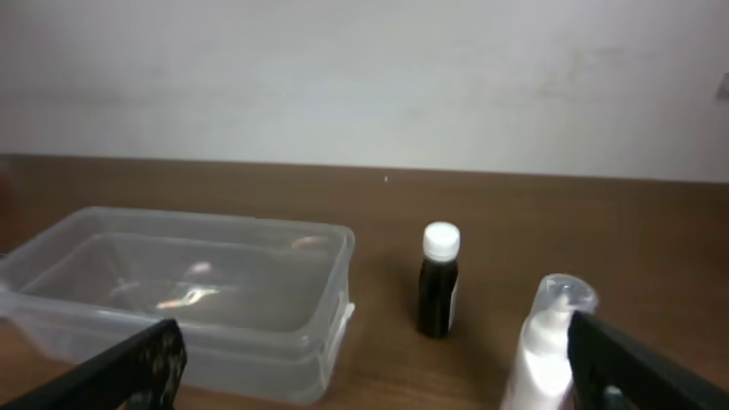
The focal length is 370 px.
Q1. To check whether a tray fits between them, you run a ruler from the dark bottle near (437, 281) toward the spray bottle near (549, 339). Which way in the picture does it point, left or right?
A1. Right.

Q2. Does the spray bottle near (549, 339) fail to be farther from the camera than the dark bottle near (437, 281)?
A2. Yes.

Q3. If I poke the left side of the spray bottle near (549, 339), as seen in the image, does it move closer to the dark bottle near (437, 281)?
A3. No.

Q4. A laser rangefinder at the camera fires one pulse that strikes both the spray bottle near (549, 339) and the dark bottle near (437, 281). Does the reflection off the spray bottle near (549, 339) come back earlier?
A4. Yes.

